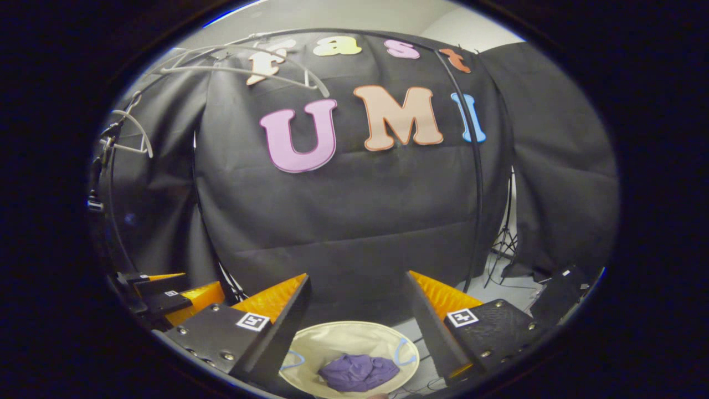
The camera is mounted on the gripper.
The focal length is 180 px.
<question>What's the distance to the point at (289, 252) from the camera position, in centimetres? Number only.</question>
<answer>60.3</answer>
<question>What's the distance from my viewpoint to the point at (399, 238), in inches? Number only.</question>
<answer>26.0</answer>
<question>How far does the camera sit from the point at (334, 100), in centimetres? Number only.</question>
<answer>56.3</answer>
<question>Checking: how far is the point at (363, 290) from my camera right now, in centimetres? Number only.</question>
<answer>67.2</answer>
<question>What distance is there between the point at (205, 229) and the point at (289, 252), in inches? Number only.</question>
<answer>13.9</answer>
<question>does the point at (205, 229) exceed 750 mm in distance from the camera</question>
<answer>No.</answer>
